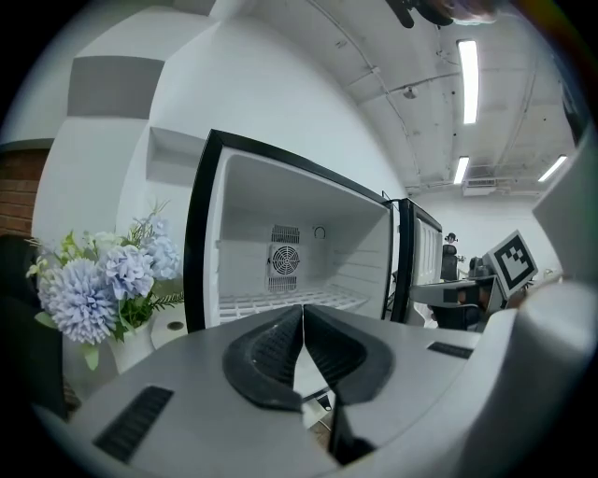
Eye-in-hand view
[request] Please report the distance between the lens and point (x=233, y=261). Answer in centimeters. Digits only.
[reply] 32.4
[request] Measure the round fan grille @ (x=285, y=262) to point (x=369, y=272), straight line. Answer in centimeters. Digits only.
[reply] 23.3
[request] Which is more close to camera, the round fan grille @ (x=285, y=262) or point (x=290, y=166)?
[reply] point (x=290, y=166)
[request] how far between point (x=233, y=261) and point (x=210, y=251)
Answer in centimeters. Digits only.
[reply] 21.1
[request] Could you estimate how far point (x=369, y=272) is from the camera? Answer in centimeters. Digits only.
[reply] 35.0
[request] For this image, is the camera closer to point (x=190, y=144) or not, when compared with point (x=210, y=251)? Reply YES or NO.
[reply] NO
